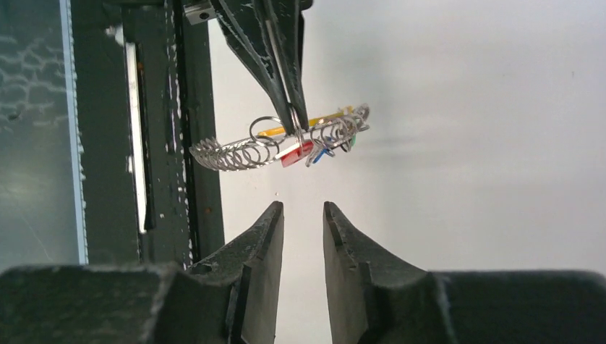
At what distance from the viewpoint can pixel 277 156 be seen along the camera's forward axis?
0.603ft

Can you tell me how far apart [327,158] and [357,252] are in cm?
32.3

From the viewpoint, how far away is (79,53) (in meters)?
0.371

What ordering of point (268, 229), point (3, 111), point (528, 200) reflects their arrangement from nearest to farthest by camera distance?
point (268, 229) < point (3, 111) < point (528, 200)

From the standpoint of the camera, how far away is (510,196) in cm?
43.7

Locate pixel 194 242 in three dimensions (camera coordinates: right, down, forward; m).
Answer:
(-0.135, 0.088, 0.387)

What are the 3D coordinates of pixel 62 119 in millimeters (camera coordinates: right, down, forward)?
(-284, -61, 367)

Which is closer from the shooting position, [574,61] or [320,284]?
[320,284]

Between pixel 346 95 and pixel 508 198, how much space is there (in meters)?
0.275

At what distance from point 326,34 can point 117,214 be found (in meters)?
0.346

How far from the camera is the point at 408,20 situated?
426mm

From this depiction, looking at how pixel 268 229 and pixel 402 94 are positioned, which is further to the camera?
pixel 402 94

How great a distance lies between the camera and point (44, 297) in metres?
0.032

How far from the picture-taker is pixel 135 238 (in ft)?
1.223

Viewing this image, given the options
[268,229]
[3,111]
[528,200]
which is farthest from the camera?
[528,200]

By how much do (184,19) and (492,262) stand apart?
0.528m

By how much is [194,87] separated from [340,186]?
0.226 metres

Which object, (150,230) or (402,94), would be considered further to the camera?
(402,94)

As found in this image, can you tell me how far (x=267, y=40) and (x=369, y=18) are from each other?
32.3 cm

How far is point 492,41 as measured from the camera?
1.444 ft

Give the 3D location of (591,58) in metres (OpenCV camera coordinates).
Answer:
(0.434, -0.171, 0.459)

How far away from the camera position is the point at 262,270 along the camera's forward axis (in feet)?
0.263

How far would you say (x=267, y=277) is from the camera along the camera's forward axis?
9.2cm
